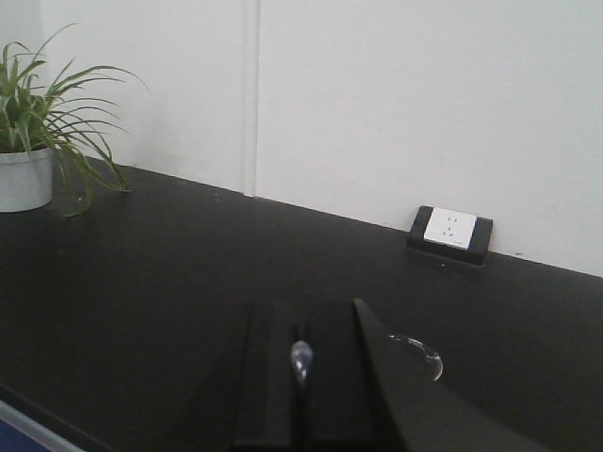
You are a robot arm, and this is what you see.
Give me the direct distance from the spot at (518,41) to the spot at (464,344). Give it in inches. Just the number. 21.3
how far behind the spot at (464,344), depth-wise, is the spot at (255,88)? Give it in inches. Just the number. 17.8
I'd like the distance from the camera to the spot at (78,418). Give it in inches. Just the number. 17.9
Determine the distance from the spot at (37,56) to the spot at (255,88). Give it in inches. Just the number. 28.0
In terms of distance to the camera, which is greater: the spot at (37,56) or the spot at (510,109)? spot at (37,56)
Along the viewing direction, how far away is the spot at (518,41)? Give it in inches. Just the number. 32.5
